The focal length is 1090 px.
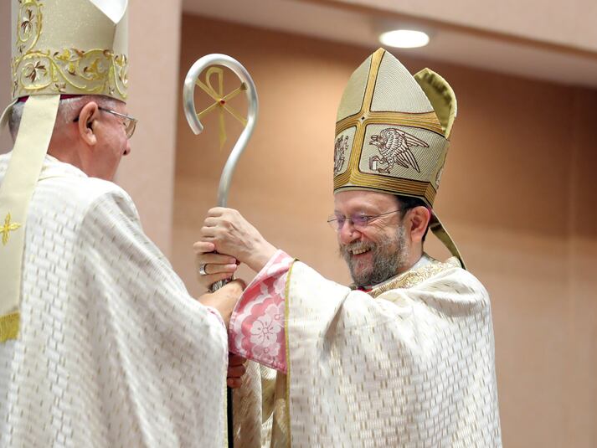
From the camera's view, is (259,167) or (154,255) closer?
(154,255)

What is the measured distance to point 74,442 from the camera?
2631 mm

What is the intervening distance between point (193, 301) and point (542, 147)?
4428 mm

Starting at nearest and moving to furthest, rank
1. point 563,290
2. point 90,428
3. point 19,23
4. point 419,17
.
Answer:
point 90,428, point 19,23, point 419,17, point 563,290

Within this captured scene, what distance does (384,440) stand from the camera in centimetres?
320

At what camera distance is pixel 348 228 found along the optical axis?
3.65m

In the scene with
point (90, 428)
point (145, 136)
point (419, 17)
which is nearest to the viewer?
point (90, 428)

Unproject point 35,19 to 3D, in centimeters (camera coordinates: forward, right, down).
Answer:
(311, -75, -58)

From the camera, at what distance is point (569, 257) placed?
694cm

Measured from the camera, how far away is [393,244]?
144 inches

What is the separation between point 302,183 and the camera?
19.8ft

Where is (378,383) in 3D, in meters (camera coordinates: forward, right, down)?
(3.22, 0.23, 0.47)

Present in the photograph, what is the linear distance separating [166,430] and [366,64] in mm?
1635

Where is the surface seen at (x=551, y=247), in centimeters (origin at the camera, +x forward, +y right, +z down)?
(688, 159, 15)

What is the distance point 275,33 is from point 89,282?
3.48m

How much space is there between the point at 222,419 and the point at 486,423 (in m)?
0.95

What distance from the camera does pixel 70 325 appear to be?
267cm

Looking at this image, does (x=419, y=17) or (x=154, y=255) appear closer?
(x=154, y=255)

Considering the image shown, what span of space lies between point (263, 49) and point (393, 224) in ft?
8.19

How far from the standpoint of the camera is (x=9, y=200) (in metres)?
2.78

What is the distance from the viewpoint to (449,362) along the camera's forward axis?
11.1 feet

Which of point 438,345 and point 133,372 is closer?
point 133,372

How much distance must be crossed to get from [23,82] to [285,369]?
1.10m
